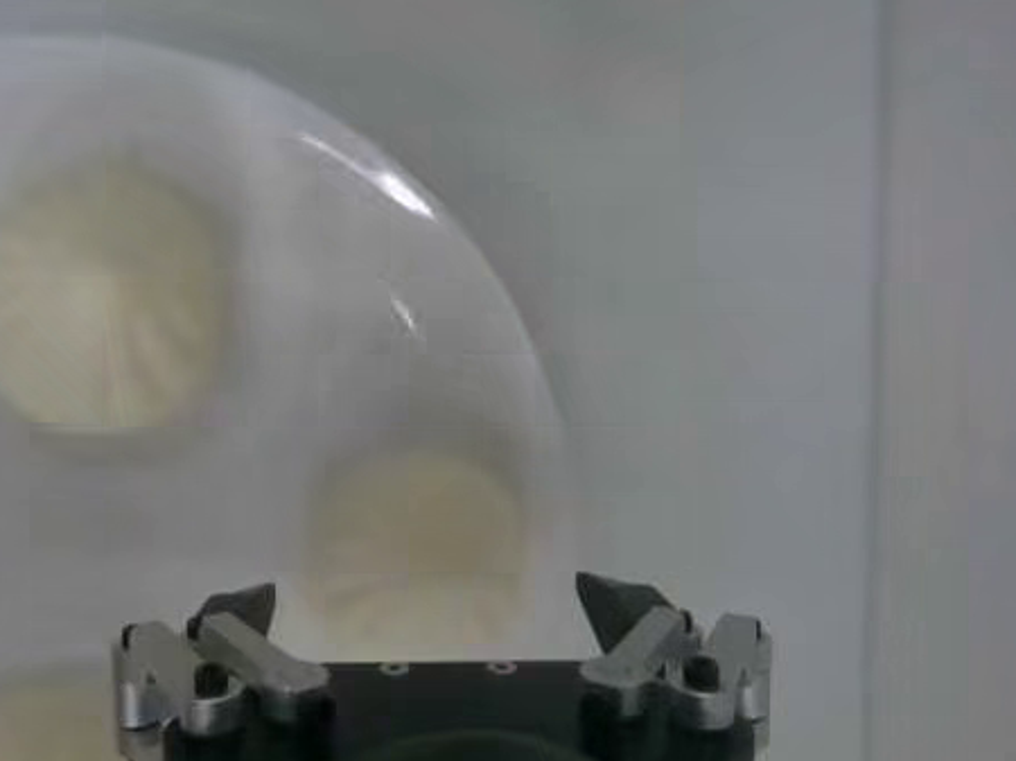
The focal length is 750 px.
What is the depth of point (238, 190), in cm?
25.9
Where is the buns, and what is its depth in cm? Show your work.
Position in the image: (100, 299)
Edges: (95, 165), (95, 434)
Size in the image = 434 - 165 = 269 px
Physical size ≈ 8.8 cm
Distance from the camera = focal length * physical size / size in the image = 750 * 8.8 / 269 = 24.5 cm
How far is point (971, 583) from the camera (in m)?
0.39
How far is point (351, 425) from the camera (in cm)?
27.9
